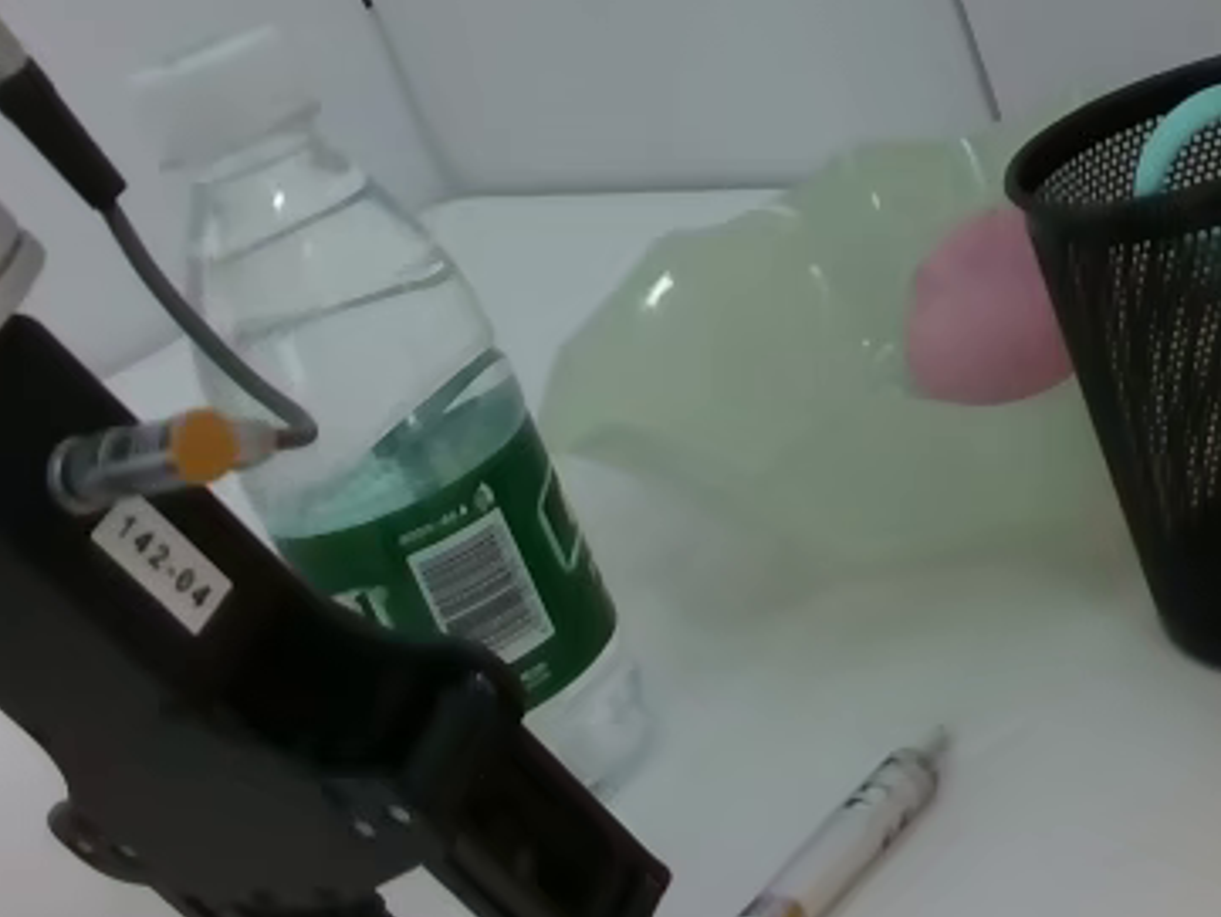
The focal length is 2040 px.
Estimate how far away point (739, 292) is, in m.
0.60
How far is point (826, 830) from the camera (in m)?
0.39
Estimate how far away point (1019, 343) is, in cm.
52.6
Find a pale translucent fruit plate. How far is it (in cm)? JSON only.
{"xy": [739, 373], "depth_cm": 58.3}
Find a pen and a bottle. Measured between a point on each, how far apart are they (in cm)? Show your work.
Pen: pixel (897, 793), depth ≈ 39.4 cm
Bottle: pixel (424, 509), depth ≈ 41.7 cm
Offset across the image ≈ 10.9 cm
Depth offset = 41.7 − 39.4 = 2.3 cm
Total distance = √(offset across the image² + depth offset²) = √(10.9² + 2.3²) = 11.1 cm
